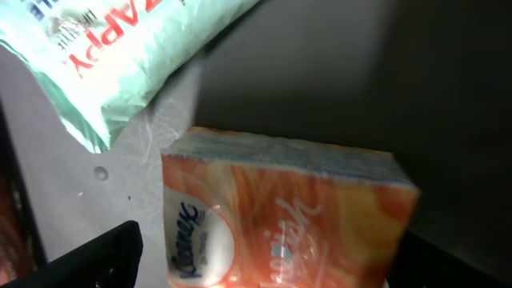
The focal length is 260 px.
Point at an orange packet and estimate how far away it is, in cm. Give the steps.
Location: (289, 209)
Opposite edges: (164, 207), (413, 207)
Span in the image = 413 - 164 = 249 px
True span ≈ 7.0 cm
Distance = focal length * true span / span in the image = 260 * 7.0 / 249 = 7.3 cm
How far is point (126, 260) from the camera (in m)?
0.088
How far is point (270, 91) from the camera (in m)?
0.090
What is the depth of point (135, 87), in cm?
7.4
